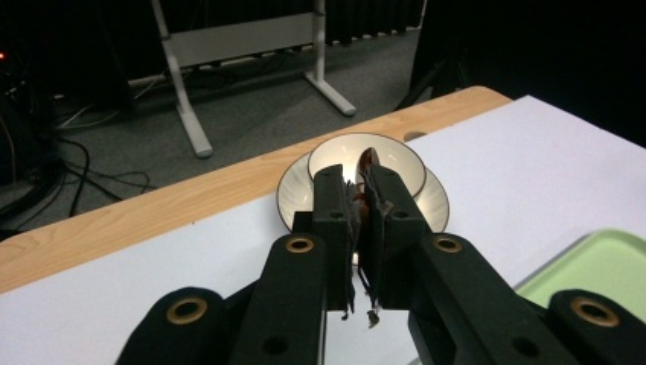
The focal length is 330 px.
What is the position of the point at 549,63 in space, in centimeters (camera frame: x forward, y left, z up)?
(106.4, -73.4, 39.0)

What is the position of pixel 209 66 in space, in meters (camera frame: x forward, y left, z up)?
(2.116, 0.730, 0.751)

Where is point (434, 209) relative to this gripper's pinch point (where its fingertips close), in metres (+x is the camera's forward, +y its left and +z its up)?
(0.237, -0.109, -0.020)

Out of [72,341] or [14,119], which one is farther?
[14,119]

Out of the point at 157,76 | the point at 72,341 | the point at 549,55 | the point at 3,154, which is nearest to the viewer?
the point at 72,341

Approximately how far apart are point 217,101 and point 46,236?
60.98 inches

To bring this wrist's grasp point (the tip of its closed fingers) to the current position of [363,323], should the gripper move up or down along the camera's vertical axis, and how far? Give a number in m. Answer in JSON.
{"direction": "down", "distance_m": 0.113}

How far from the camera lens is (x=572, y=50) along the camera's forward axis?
0.984m

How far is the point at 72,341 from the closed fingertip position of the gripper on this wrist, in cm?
28.9

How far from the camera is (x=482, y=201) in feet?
1.295

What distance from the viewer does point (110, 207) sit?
40.0cm

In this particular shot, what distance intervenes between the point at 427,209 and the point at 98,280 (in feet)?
1.092

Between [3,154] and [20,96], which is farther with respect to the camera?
[20,96]

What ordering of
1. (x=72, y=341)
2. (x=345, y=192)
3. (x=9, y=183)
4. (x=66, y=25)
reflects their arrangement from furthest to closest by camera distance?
(x=66, y=25)
(x=9, y=183)
(x=72, y=341)
(x=345, y=192)

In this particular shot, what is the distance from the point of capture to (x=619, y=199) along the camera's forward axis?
1.328ft

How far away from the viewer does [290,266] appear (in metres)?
0.066

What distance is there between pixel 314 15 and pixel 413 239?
1844mm

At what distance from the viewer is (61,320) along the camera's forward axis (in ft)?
0.916

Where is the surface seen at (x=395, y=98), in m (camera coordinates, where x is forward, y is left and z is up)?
(1.874, -0.409, 0.481)

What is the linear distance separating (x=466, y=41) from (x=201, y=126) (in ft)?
4.162

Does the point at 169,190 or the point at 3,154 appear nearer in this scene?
the point at 169,190

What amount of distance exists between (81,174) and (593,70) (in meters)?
1.837

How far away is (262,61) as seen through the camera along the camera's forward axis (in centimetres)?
220.5

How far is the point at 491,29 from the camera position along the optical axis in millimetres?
1253

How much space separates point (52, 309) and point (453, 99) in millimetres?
644

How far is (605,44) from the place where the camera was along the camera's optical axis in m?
0.898

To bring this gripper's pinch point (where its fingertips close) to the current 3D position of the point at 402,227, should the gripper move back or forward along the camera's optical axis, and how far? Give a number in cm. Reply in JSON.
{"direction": "back", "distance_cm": 3.5}
